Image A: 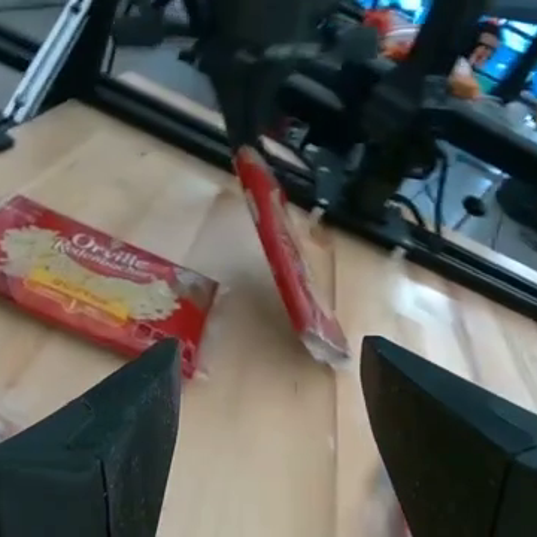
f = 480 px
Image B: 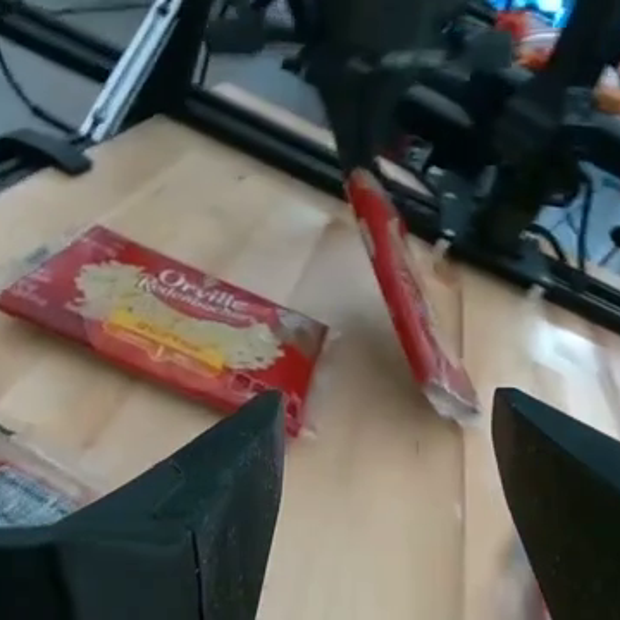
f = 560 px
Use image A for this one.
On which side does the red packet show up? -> left
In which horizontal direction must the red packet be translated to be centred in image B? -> right
